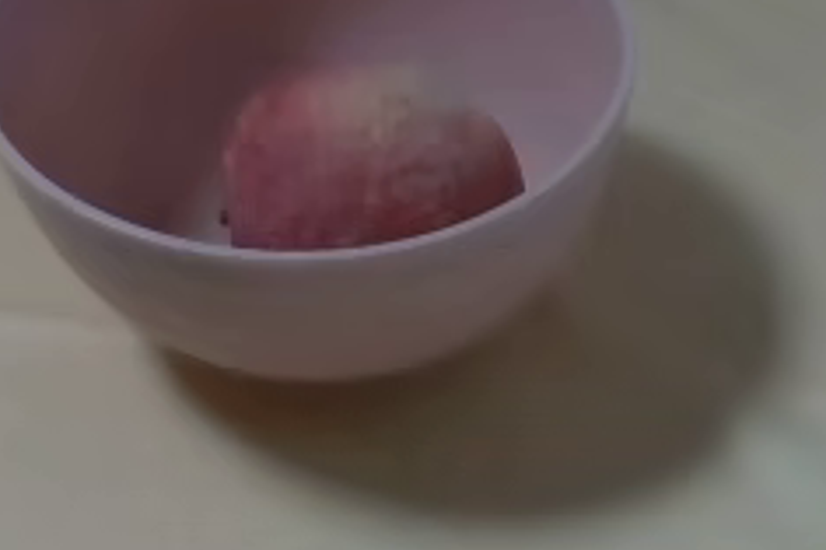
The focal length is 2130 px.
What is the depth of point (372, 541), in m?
0.49
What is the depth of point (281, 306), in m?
0.45
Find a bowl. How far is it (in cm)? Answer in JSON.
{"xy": [127, 12], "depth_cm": 52.9}
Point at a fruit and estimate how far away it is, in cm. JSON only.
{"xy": [369, 162], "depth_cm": 47.7}
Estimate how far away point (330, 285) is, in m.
0.45
